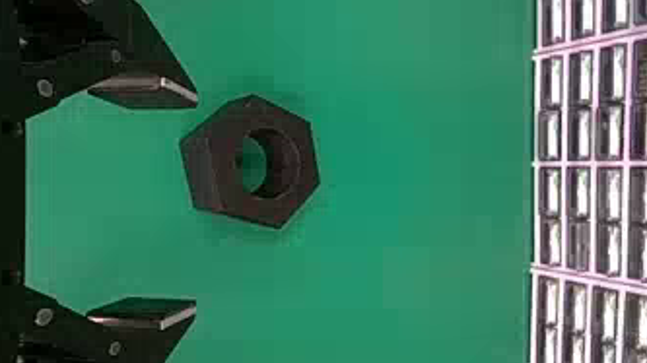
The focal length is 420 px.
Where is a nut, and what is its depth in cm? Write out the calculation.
Pixel: (300, 175)
Endpoints: (184, 141), (317, 176)
Apparent span = sqrt((317 - 184)**2 + (176 - 141)**2) = 138 px
Actual span ~ 9.7 cm
Depth = focal length * actual span / apparent span = 420 * 9.7 / 138 = 29.5 cm
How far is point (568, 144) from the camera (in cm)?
60.8
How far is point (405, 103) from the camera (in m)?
0.46
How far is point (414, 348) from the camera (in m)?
0.49
